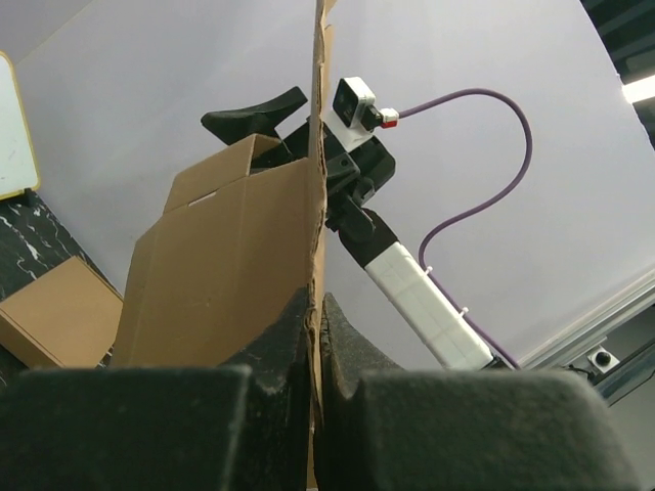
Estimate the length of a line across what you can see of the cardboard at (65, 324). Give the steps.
Actual span: about 13.2 cm
Endpoints: (25, 287), (101, 358)
Span in the image = sqrt((101 - 25)^2 + (358 - 287)^2) = 104 px
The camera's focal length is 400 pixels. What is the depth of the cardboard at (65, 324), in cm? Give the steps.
Depth = focal length * actual span / span in the image = 400 * 13.2 / 104 = 50.8 cm
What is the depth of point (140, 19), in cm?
72.3
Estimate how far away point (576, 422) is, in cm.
3.1
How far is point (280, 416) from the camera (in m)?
0.05
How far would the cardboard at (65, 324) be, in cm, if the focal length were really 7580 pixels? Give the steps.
Depth = focal length * actual span / span in the image = 7580 * 13.2 / 104 = 962.1 cm
